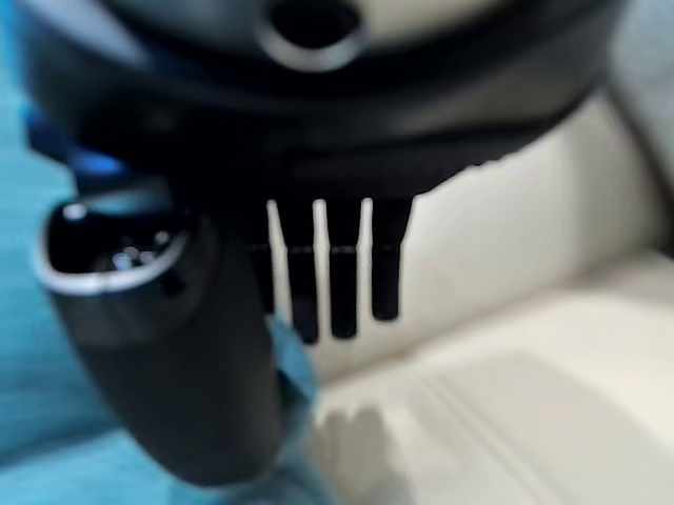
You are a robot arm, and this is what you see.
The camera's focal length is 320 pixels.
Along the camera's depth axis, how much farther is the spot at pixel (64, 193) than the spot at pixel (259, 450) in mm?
about 25 millimetres
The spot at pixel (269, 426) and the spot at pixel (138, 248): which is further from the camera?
the spot at pixel (269, 426)
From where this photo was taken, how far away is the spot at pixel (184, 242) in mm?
about 52 millimetres
